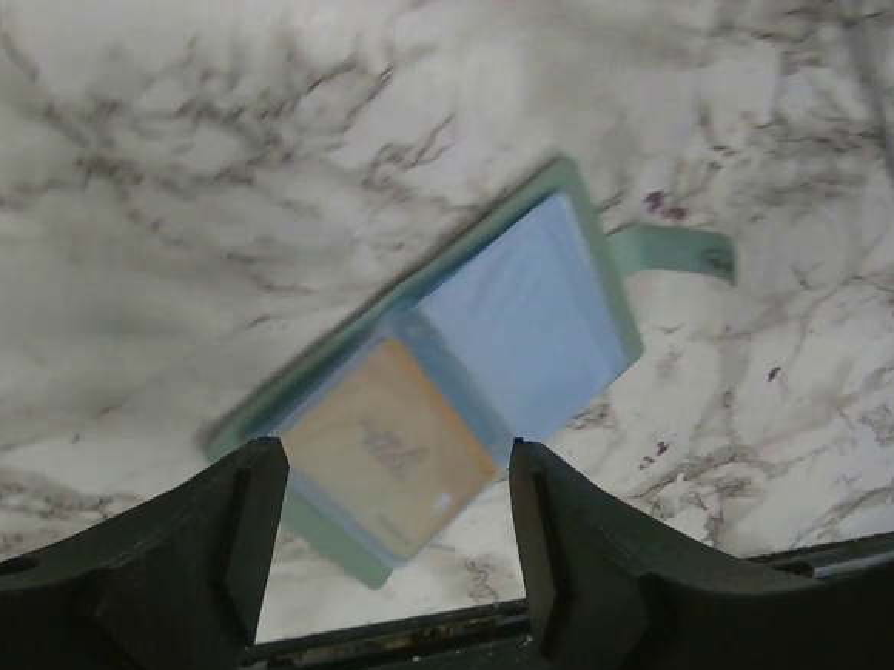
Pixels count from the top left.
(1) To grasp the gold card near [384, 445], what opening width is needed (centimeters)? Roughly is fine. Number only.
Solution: 5
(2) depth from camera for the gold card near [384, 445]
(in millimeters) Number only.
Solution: 217
